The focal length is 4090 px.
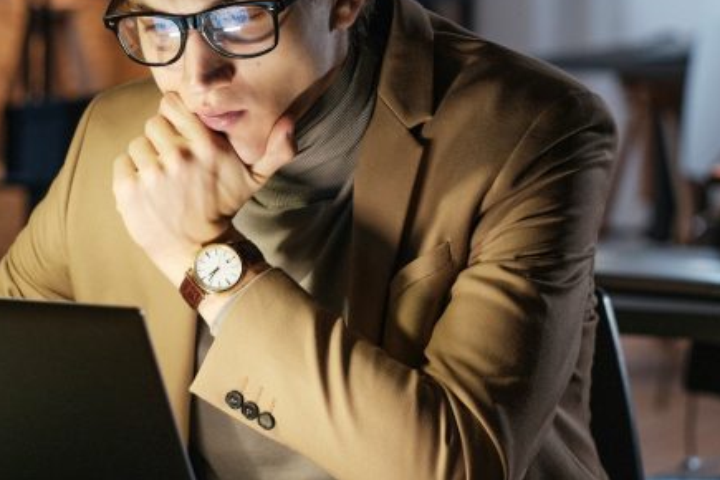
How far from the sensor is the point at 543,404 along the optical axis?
283 cm

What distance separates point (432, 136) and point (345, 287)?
0.15 metres

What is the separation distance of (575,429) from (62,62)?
994 cm

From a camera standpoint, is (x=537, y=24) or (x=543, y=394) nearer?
(x=543, y=394)

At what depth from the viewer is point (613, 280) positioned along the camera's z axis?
4.74m

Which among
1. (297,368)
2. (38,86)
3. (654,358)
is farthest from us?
(38,86)

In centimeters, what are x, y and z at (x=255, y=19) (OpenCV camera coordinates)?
(-7, -16, 293)

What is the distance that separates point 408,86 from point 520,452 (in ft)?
1.36

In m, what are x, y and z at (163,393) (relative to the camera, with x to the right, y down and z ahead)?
(-0.10, 0.08, 2.15)

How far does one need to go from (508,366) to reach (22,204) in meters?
9.79

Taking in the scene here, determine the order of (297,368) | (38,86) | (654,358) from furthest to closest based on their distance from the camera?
(38,86), (654,358), (297,368)

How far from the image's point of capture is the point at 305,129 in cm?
314

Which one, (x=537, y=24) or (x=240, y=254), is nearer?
(x=240, y=254)

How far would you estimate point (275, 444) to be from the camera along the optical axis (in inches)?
118

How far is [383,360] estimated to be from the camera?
2734 millimetres

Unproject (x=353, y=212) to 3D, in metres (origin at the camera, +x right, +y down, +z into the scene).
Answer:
(0.00, -0.02, 3.06)

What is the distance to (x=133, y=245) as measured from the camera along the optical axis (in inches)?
125

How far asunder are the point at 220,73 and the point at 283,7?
67mm

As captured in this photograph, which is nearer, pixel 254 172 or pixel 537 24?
pixel 254 172

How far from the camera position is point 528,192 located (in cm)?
299

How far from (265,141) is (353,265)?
0.11m

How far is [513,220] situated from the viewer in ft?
9.71

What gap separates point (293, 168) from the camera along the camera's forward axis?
3.17 m
